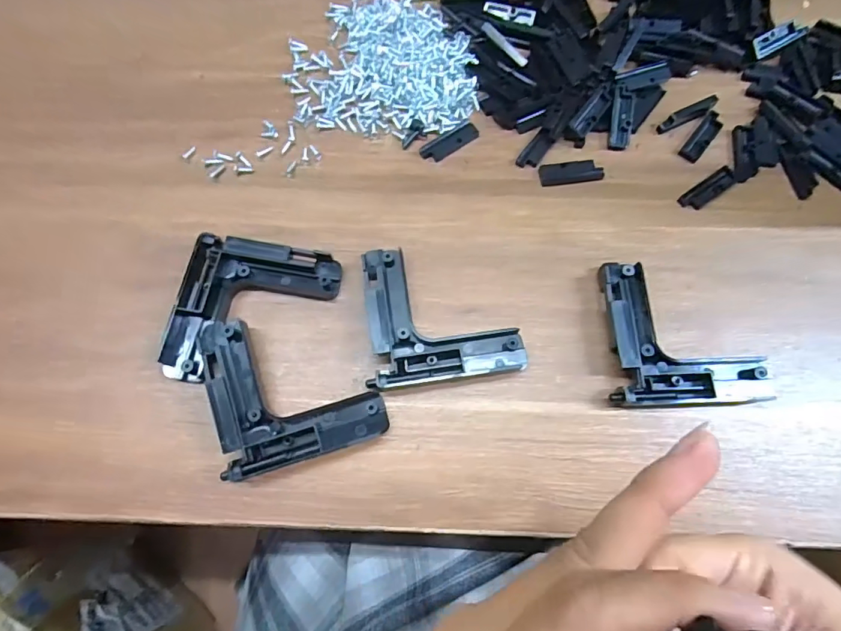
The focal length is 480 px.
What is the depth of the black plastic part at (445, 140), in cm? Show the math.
Endpoints: (421, 158), (474, 125)
Physical size ≈ 3.6 cm
Size in the image = √((474 − 421)² + (158 − 125)²) = 62 px
Depth = focal length × physical size / size in the image = 480 × 3.6 / 62 = 27.9 cm
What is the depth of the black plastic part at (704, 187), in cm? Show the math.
Endpoints: (681, 207), (732, 171)
Physical size ≈ 3.5 cm
Size in the image = √((732 − 681)² + (207 − 171)²) = 62 px
Depth = focal length × physical size / size in the image = 480 × 3.5 / 62 = 27.1 cm
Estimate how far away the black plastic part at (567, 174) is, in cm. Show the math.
Endpoints: (538, 176), (603, 169)
Physical size ≈ 3.7 cm
Size in the image = √((603 − 538)² + (176 − 169)²) = 65 px
Depth = focal length × physical size / size in the image = 480 × 3.7 / 65 = 27.3 cm
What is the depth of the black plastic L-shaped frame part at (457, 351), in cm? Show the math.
Endpoints: (368, 330), (519, 330)
Physical size ≈ 7.7 cm
Size in the image = 519 − 368 = 151 px
Depth = focal length × physical size / size in the image = 480 × 7.7 / 151 = 24.5 cm
